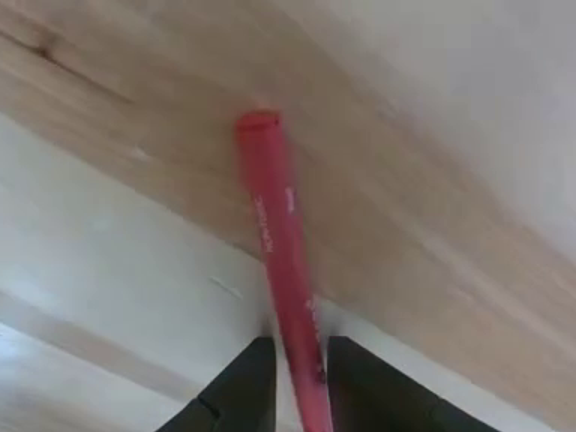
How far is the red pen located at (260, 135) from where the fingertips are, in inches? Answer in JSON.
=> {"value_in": 2.0}
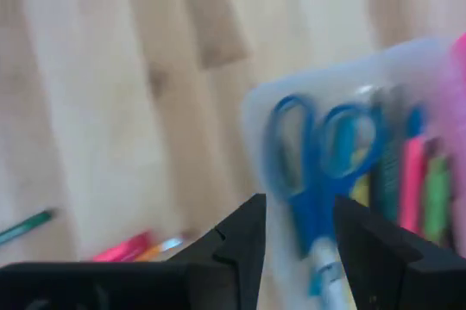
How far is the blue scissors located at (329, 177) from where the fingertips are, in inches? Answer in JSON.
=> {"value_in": 3.0}
